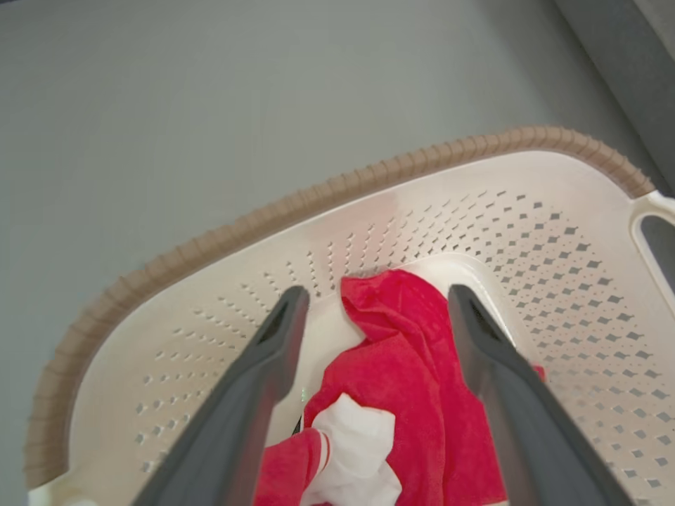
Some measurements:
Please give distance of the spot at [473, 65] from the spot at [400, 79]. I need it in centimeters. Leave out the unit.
8.8
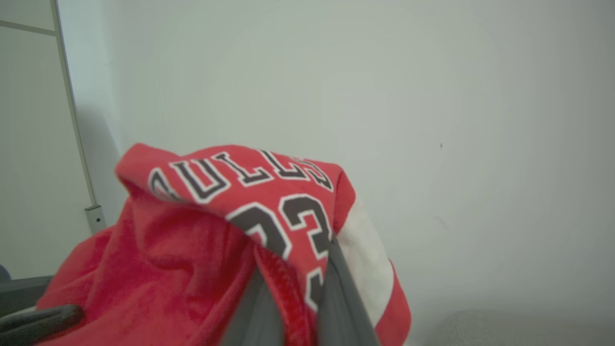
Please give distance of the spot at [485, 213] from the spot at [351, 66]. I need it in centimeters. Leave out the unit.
40.4
